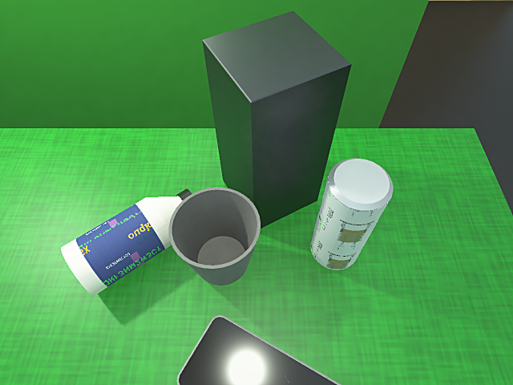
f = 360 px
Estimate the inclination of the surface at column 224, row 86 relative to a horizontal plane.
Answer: around 90°
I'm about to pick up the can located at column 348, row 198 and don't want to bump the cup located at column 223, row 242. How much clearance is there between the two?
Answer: around 5.7cm
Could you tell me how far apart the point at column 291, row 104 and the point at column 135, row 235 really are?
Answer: around 20.0cm
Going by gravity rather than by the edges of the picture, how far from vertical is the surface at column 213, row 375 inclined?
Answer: around 90°
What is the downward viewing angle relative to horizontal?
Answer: around 57°
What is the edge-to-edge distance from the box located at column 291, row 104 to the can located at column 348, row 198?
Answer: around 3.6cm
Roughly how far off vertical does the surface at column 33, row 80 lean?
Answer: around 0°
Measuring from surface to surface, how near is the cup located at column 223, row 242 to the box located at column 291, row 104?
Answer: around 0.7cm
